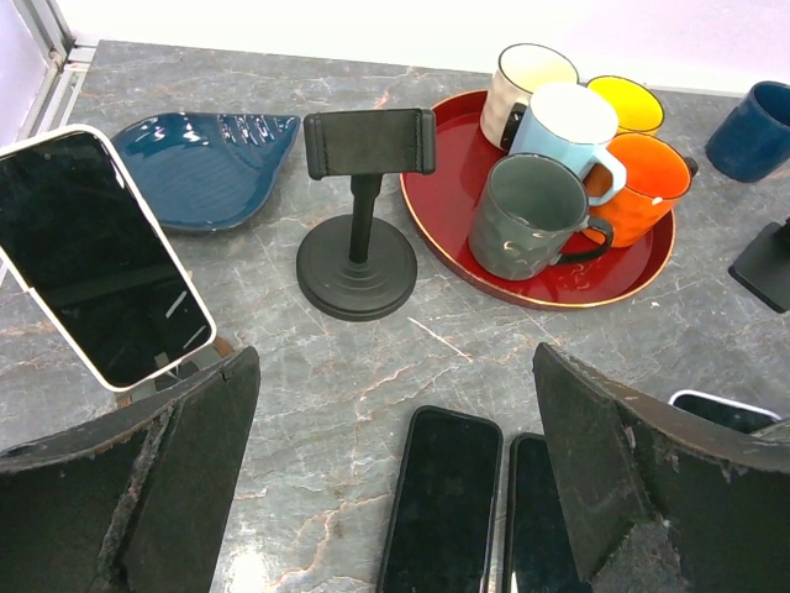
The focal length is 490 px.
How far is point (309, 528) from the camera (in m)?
0.345
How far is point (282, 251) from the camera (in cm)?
45.8
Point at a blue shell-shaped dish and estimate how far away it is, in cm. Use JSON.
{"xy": [204, 169], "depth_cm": 47.7}
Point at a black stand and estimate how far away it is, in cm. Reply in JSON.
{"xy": [760, 268], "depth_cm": 52.4}
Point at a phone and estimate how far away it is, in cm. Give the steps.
Location: (87, 247)
Endpoints: (22, 142), (159, 374)
Apparent size = √((159 − 22)² + (374 − 142)²) = 269 px
Actual size ≈ 14.9 cm
Distance from the camera = focal length × actual size ÷ apparent size = 490 × 14.9 ÷ 269 = 27.1 cm
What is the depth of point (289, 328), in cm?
42.0
